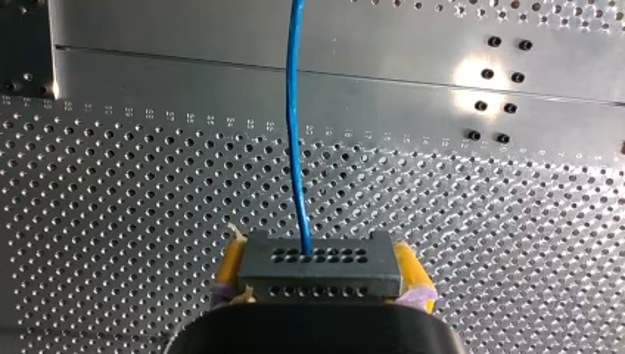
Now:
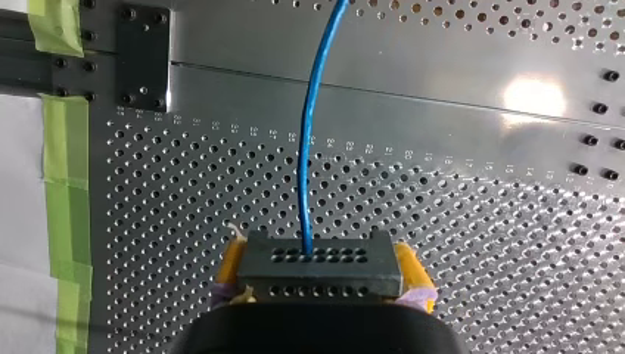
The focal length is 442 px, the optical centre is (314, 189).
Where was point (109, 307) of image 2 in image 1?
[19, 307]
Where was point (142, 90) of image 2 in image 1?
[26, 77]
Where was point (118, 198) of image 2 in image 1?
[15, 192]
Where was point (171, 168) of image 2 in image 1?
[67, 158]
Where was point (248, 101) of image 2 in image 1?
[140, 82]
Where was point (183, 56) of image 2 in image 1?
[68, 39]
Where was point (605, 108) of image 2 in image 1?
[491, 73]
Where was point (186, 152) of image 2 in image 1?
[81, 140]
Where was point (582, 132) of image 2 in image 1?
[477, 98]
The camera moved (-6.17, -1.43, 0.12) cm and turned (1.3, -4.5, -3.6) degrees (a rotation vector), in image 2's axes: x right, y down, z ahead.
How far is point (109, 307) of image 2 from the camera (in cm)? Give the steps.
Same point in image 1: (19, 307)
Lens distortion: small
With the camera's turn undone = (19, 307) rotated by (-1.3, 4.5, 3.6) degrees = (59, 295)
Disparity in x = 59 - 109 = -50 px
Pixels from centre = 59 - 314 = -255 px
Depth = (focal length * move right - pixels from centre * move ahead) / disparity = (442 * (-6.17) - (-255) * 0.12) / (-50) = (-2727.14 - (-30.6)) / (-50) = -2696.54 / (-50) = 53.9 cm
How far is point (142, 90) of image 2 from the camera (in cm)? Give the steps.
Same point in image 1: (26, 77)
Lens distortion: small
With the camera's turn undone = (26, 77) rotated by (-1.3, 4.5, 3.6) degrees = (81, 77)
Disparity in x = 81 - 142 = -61 px
Pixels from centre = 81 - 314 = -233 px
Depth = (focal length * move right - pixels from centre * move ahead) / disparity = (442 * (-6.17) - (-233) * 0.12) / (-61) = (-2727.14 - (-27.96)) / (-61) = -2699.18 / (-61) = 44.2 cm
